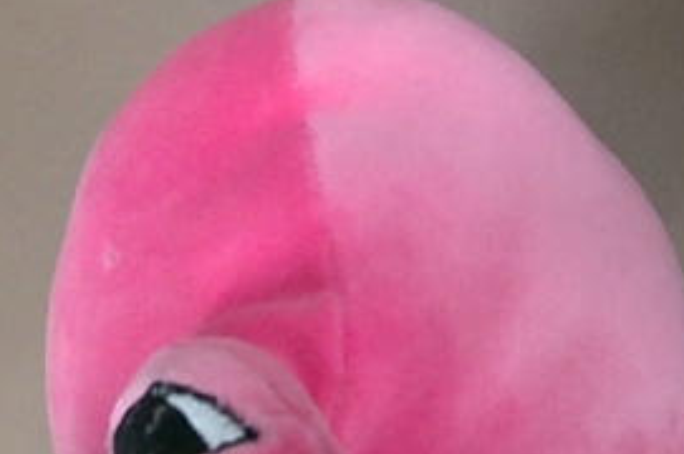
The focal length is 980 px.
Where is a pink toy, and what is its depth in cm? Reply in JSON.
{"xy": [377, 329], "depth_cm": 15.9}
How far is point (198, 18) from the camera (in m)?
0.52
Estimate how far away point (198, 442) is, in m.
0.13
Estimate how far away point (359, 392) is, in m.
0.16
